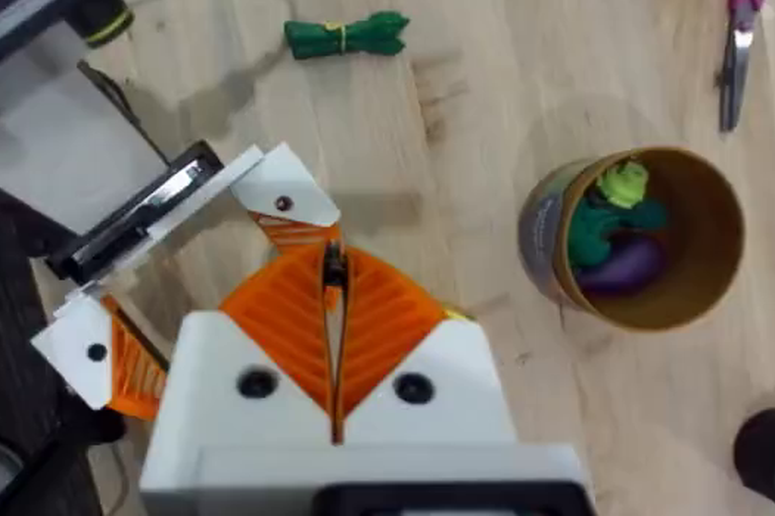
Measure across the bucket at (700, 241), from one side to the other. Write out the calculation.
Actual size ≈ 13.7 cm
Edge pixels: (631, 151), (631, 329)
Size in pixels = 329 − 151 = 178 px
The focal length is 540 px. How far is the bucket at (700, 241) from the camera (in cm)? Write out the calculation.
Distance = focal length × actual size ÷ size in pixels = 540 × 13.7 ÷ 178 = 41.6 cm
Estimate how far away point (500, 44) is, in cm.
47.5
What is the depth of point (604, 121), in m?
0.487
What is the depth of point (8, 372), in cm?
131.8
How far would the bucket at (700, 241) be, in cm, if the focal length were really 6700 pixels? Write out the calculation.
Distance = focal length × actual size ÷ size in pixels = 6700 × 13.7 ÷ 178 = 515.7 cm
